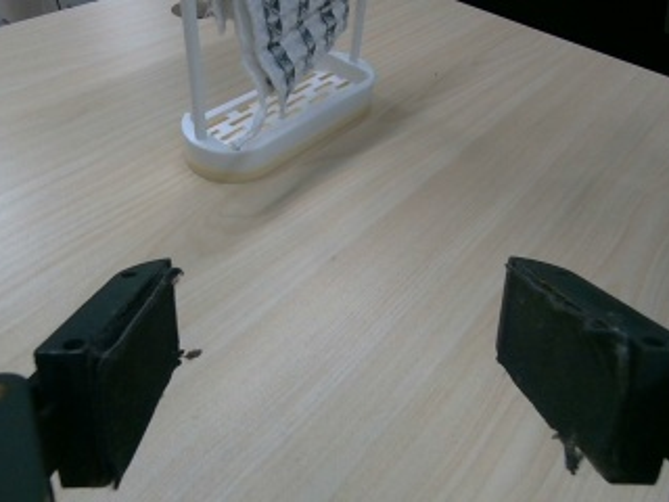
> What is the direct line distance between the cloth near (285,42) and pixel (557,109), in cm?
Roughly 26.4 centimetres.
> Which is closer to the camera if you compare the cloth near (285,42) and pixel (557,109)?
The cloth near (285,42) is closer to the camera.
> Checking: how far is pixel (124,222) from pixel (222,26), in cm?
Approximately 12.4 centimetres.
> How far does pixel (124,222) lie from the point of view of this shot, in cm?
Roughly 25.5 centimetres.
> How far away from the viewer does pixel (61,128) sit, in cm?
Close to 30.7 centimetres.
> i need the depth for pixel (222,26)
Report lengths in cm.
24.6 centimetres from the camera.
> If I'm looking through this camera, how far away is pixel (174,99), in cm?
Pixel (174,99) sits about 34.6 centimetres away.
